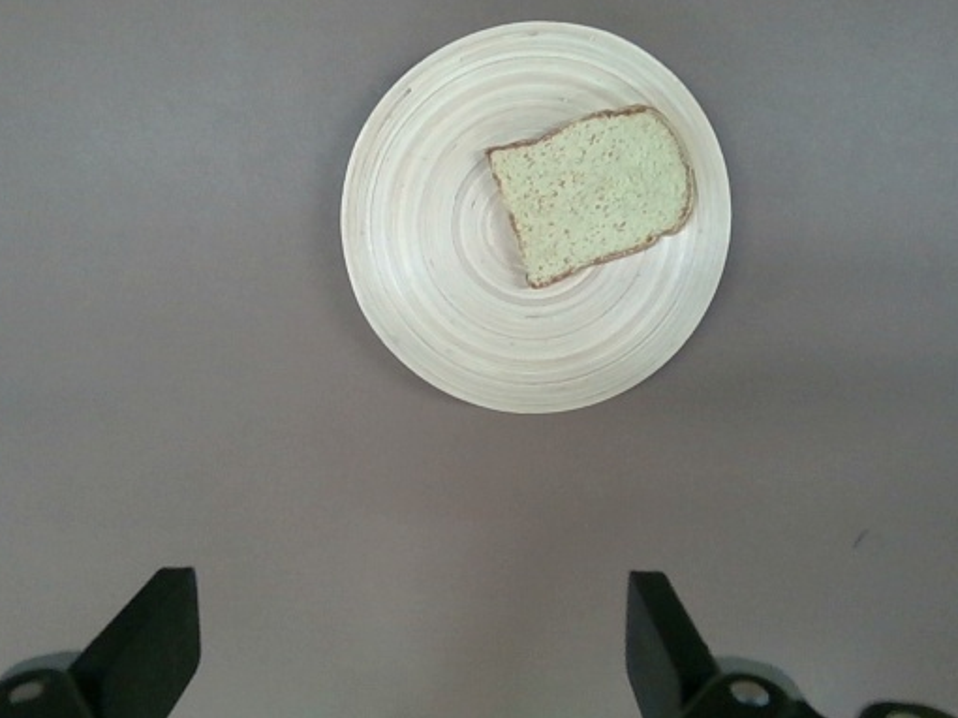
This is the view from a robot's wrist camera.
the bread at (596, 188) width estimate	13.9 cm
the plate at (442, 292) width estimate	30.1 cm
